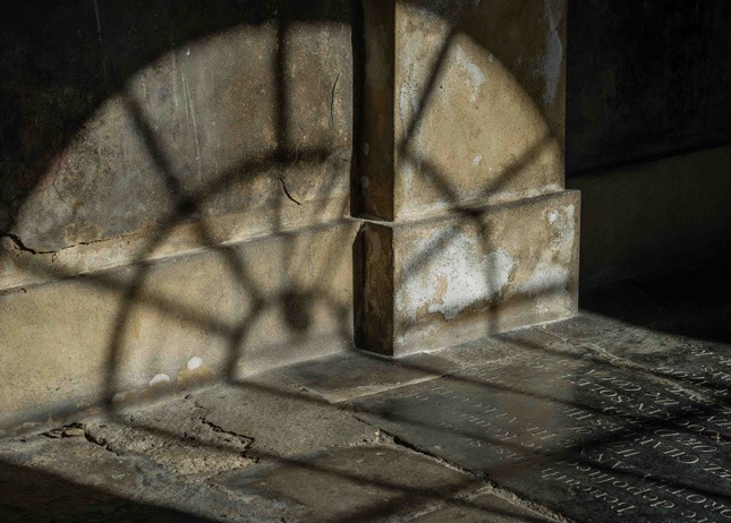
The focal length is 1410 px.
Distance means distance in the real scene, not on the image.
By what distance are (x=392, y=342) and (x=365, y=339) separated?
0.75ft

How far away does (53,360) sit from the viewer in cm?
641

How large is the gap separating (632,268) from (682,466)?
2.91 metres

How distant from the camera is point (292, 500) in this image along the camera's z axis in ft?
18.9

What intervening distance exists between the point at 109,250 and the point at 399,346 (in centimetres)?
165

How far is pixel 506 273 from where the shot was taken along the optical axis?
7.68 meters

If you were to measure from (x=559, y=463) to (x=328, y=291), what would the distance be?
5.80 ft

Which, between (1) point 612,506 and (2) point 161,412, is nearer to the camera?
(1) point 612,506

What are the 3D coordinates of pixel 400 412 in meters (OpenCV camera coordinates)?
(0.17, 0.72, 6.67)

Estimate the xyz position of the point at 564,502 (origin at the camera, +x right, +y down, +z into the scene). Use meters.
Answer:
(0.81, 0.98, 5.72)

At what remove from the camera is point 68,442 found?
637 cm

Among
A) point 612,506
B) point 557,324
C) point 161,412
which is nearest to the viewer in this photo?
point 612,506

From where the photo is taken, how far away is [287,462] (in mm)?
6141

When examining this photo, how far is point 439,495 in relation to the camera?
579 cm

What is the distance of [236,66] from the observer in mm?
6757

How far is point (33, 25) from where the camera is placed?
6.10 meters

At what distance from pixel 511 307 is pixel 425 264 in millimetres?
709

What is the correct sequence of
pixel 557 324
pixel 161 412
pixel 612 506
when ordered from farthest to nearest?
pixel 557 324
pixel 161 412
pixel 612 506

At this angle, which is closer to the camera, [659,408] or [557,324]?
[659,408]

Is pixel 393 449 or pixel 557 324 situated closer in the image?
pixel 393 449

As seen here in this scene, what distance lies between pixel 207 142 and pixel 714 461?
277cm

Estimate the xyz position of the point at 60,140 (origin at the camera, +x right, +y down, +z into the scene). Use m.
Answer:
(-1.37, -0.54, 6.32)

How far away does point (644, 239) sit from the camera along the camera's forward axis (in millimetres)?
8829
